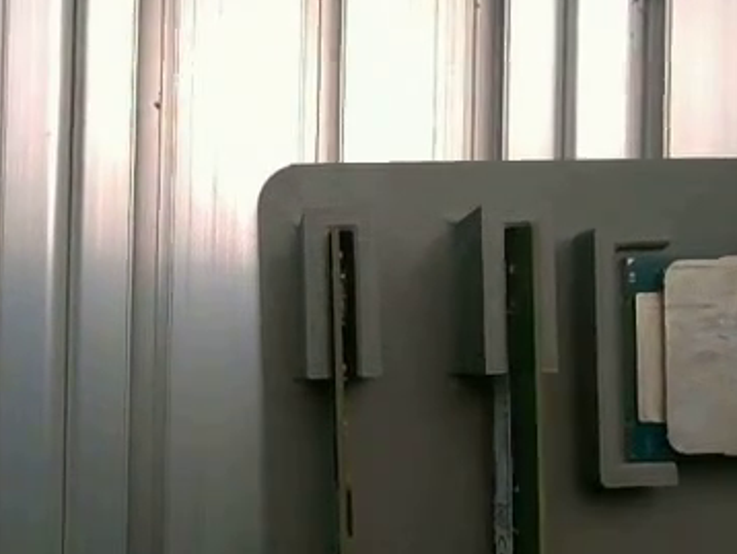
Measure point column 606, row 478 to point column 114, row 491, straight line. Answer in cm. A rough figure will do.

11

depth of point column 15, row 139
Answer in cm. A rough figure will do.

19

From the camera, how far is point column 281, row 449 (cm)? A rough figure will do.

18

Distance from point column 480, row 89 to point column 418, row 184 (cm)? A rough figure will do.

3

